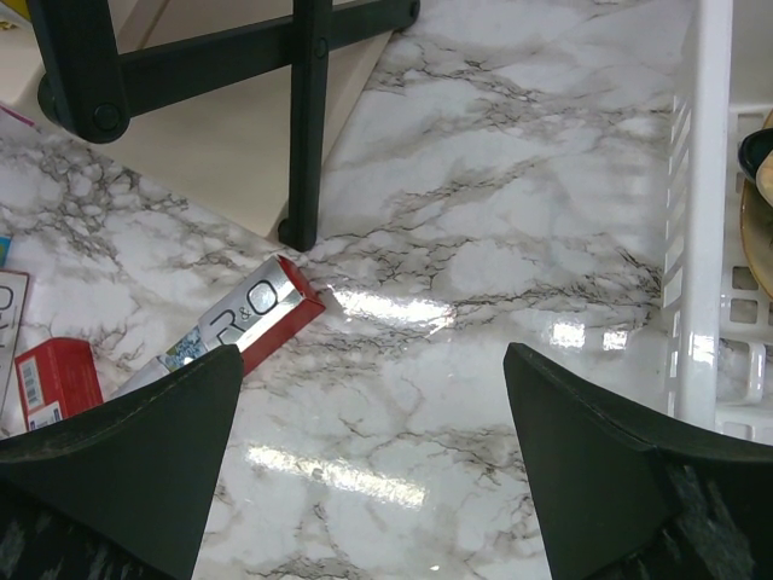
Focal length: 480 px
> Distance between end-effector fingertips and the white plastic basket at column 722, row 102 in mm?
172
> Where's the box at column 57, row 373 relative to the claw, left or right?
left
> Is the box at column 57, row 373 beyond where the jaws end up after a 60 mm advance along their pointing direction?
yes
